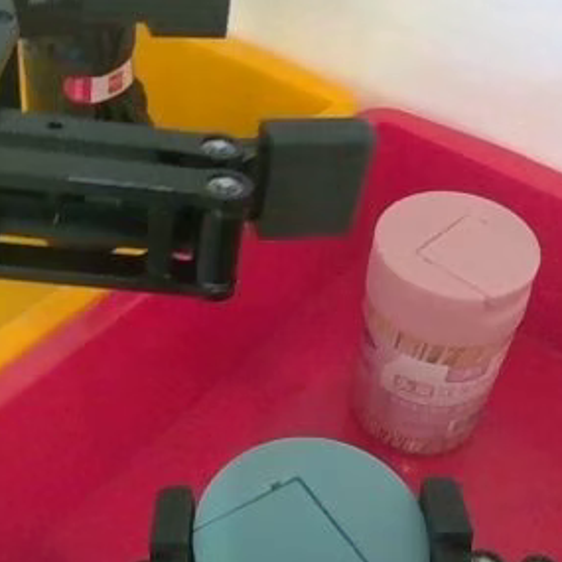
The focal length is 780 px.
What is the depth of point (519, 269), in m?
0.226
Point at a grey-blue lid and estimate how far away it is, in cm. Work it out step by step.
Pixel: (310, 535)
Endpoints: (194, 545), (426, 545)
Span in pixels = 426 - 194 = 232 px
True span: about 4.9 cm
Distance = focal length * true span / span in pixels = 780 * 4.9 / 232 = 16.5 cm
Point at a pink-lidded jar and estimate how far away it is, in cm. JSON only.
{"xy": [456, 259], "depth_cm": 22.8}
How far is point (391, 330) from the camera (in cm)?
23.8
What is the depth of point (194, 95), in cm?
35.4
